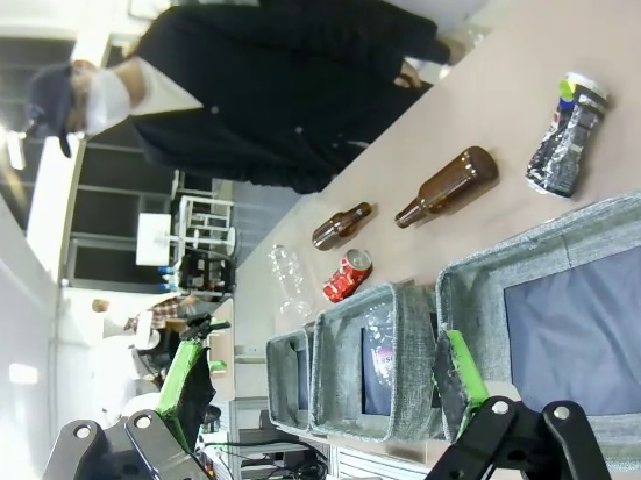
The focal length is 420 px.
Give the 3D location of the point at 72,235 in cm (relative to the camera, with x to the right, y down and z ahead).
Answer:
(-336.9, -7.5, 510.4)

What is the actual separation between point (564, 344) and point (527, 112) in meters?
0.283

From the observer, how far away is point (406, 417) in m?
0.496

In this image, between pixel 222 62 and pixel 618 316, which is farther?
pixel 222 62

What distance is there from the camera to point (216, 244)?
4.951 meters

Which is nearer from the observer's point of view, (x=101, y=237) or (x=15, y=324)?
(x=15, y=324)

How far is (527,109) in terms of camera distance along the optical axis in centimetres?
47.4

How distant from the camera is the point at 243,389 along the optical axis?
9.679ft

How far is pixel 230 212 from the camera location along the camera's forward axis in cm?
556.5

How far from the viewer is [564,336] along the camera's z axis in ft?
1.301

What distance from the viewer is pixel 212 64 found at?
80.1cm

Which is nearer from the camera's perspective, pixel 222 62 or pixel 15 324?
pixel 222 62

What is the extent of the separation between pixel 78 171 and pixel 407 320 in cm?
616.5

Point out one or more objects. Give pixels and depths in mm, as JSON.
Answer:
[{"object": "black-silver can", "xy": [564, 141], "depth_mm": 374}, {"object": "basket", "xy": [553, 234], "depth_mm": 368}]

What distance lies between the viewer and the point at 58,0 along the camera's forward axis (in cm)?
385.2

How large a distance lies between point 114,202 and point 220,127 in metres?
5.356

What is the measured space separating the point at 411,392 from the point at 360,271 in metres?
0.311

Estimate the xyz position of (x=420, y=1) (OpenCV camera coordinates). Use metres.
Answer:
(0.485, -1.143, 1.779)
